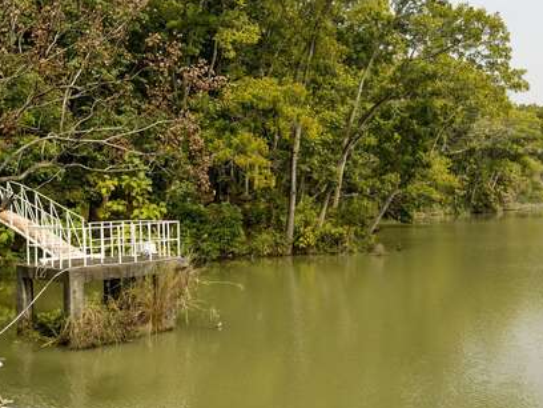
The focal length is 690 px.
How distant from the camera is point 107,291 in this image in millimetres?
13726

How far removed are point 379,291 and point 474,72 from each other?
10627 millimetres

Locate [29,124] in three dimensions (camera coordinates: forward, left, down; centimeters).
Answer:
(2048, 710, -234)

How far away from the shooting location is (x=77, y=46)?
919 cm

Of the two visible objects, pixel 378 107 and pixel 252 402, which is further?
pixel 378 107

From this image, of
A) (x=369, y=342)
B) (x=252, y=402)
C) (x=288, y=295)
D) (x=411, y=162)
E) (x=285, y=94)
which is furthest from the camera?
(x=411, y=162)

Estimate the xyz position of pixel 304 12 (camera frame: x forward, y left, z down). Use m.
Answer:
(25.06, -1.20, -7.00)

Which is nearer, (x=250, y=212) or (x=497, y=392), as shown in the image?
(x=497, y=392)

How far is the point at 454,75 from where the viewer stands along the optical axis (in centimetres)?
2521

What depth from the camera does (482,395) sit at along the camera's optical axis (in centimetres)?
979

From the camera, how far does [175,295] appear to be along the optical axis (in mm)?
13329

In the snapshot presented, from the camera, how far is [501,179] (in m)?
57.1

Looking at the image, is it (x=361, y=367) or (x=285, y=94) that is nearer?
(x=361, y=367)

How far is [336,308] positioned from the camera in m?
16.1

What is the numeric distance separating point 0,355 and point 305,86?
16879 millimetres

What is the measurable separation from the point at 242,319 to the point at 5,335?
184 inches

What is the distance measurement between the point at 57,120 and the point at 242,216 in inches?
314

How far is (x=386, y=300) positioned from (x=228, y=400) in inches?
318

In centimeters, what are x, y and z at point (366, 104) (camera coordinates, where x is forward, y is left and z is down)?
(2708, -377, -392)

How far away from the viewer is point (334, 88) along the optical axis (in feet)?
87.7

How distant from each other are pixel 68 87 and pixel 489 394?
7.15 metres

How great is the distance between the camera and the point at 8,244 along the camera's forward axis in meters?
19.7

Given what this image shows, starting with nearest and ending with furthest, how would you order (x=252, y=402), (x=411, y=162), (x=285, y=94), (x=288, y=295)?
(x=252, y=402) < (x=288, y=295) < (x=285, y=94) < (x=411, y=162)
